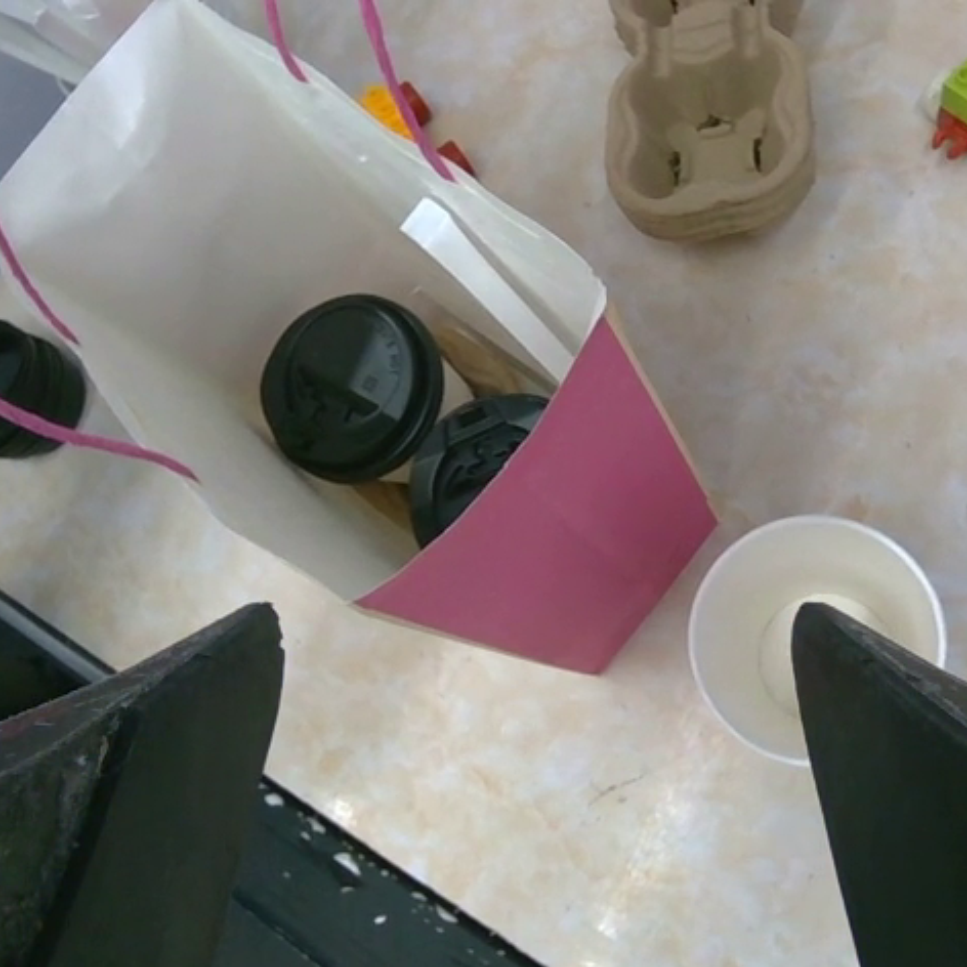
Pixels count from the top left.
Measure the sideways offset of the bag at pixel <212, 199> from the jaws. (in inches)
5.5 in to the left.
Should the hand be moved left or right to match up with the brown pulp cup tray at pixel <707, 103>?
Right.
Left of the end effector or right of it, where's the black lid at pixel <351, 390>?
Left.
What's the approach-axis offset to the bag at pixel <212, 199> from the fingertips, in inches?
9.8 in.
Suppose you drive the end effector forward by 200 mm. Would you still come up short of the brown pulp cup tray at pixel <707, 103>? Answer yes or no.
Yes.
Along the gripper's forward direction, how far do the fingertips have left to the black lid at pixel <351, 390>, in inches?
8.7 in.
